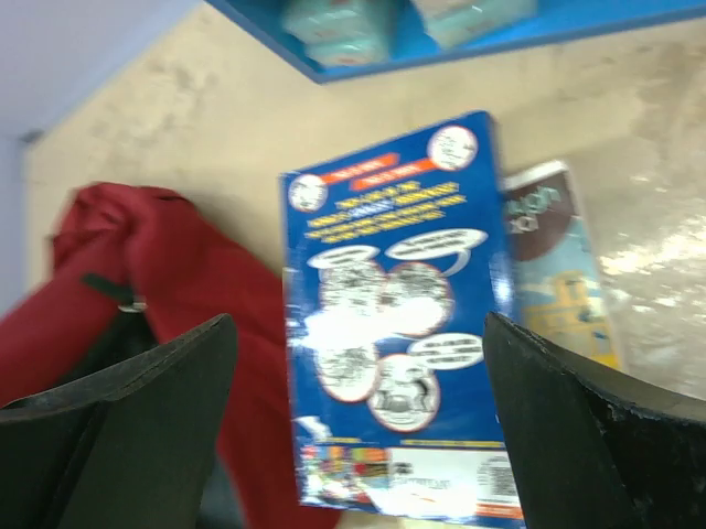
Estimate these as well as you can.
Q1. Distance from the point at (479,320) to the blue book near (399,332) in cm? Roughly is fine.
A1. Roughly 4 centimeters in a straight line.

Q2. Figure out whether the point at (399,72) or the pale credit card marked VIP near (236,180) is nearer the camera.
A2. I can't find the pale credit card marked VIP in this picture.

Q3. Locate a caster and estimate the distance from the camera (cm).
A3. The camera can't see the caster from here.

